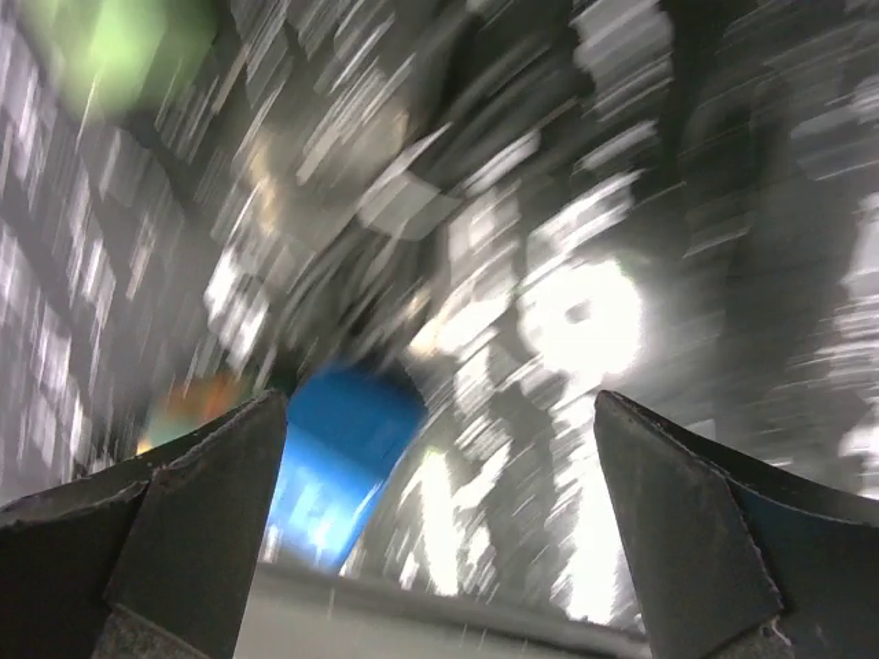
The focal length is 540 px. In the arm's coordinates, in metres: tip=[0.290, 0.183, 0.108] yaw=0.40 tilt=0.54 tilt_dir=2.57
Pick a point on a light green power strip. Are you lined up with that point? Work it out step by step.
Light green power strip: pixel (120, 55)
Going straight down, the gripper lands at: (514, 288)
Gap right in the picture: about -0.153 m
Gap up in the picture: about 0.093 m
Picture right, in the arm's axes = (cos(yaw), sin(yaw)) = (cos(0.40), sin(0.40)) = (0.921, 0.389)
Picture up, in the arm's axes = (-sin(yaw), cos(yaw)) = (-0.389, 0.921)
Move = gap right * picture right + gap up * picture up = -0.153 * (0.921, 0.389) + 0.093 * (-0.389, 0.921) = (-0.177, 0.026) m
New position = tip + move = (0.290, 0.183) + (-0.177, 0.026) = (0.113, 0.209) m
Distance to move = sqrt((-0.177)^2 + 0.026^2) = 0.179 m
Lined up (within 0.02 m)? 0.179 >= 0.02, so no
